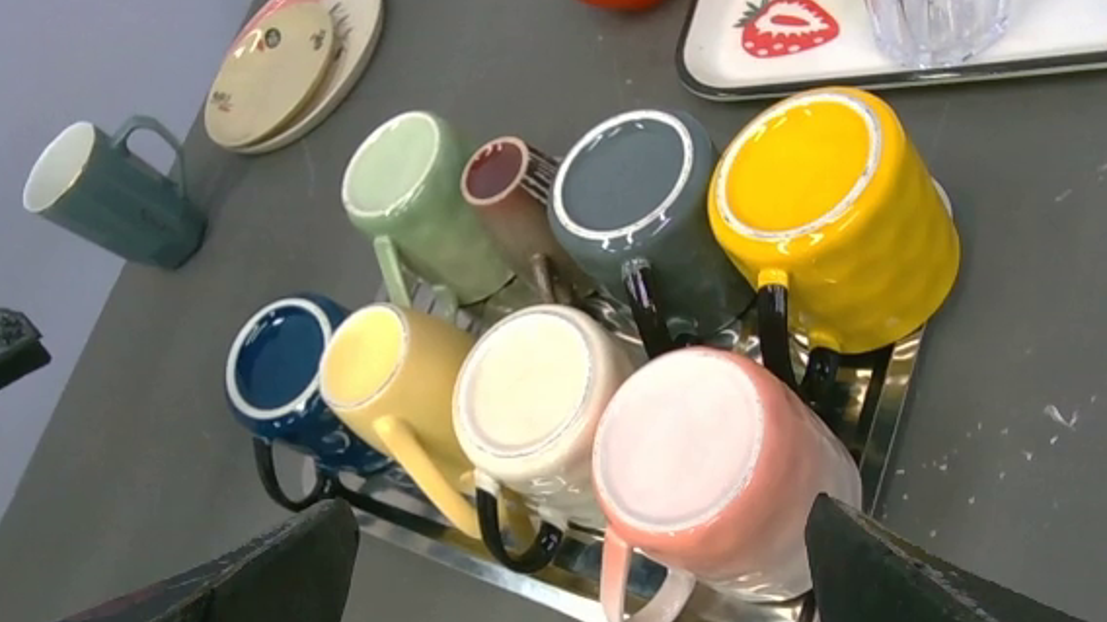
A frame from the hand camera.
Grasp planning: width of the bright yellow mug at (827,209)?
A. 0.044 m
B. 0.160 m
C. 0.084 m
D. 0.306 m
C. 0.084 m
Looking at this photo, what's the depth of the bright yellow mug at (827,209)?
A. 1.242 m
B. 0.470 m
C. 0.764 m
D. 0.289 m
D. 0.289 m
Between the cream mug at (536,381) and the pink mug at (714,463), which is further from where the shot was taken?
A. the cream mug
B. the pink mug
A. the cream mug
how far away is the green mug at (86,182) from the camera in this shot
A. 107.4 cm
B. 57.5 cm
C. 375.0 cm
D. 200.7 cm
B. 57.5 cm
